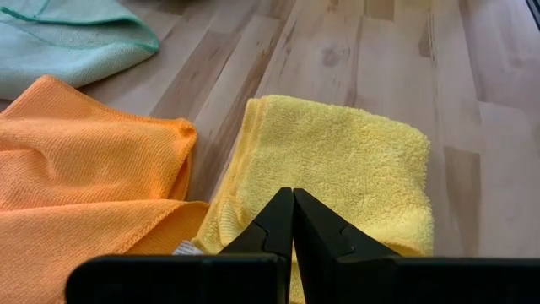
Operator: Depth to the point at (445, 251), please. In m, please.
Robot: 0.199
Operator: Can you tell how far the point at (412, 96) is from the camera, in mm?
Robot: 285
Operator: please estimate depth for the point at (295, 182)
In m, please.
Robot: 0.212
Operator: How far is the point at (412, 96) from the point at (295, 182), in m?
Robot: 0.169
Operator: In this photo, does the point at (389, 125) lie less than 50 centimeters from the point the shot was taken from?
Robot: yes
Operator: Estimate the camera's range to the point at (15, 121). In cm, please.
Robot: 21.3
